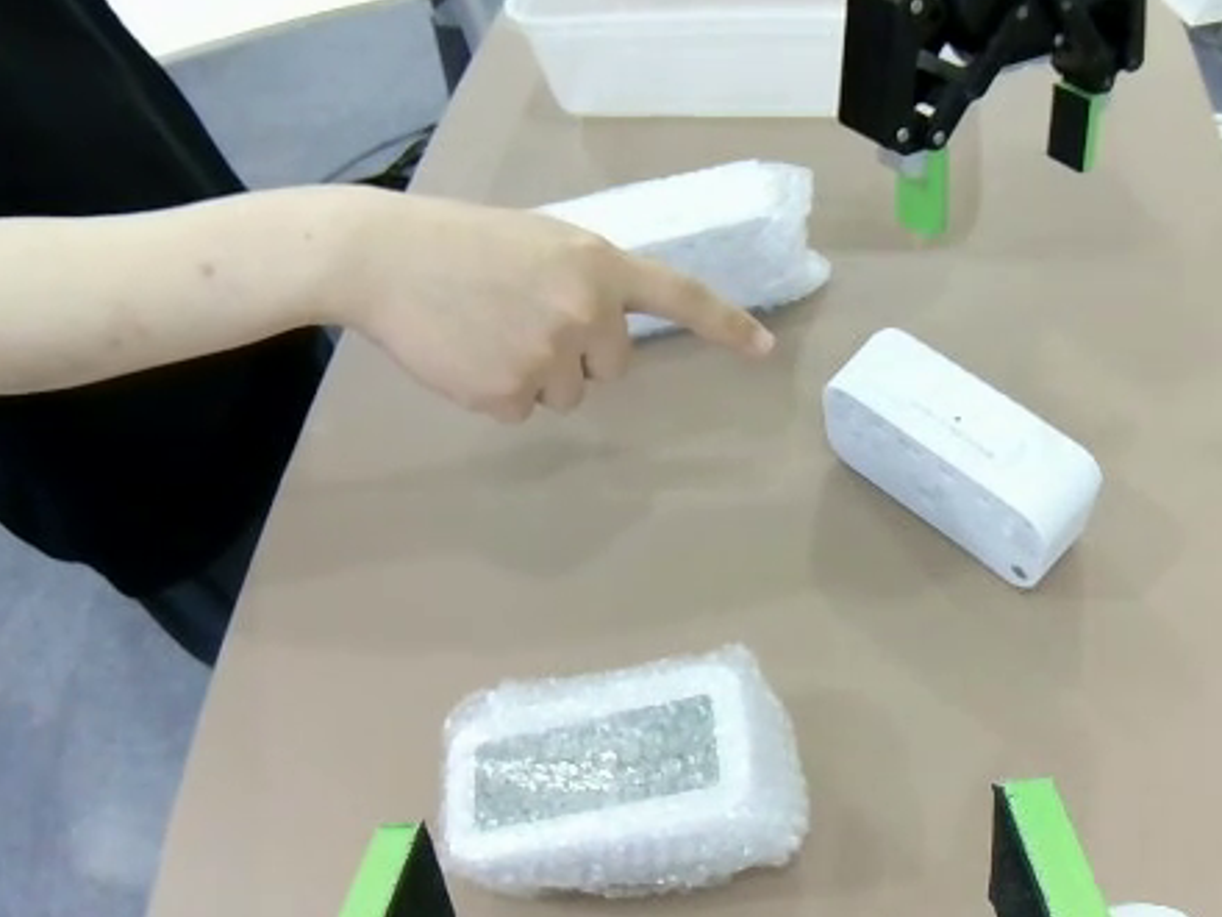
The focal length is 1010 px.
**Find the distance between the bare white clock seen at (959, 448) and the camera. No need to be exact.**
45 centimeters.

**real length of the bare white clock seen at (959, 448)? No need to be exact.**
Estimated 14 centimeters.

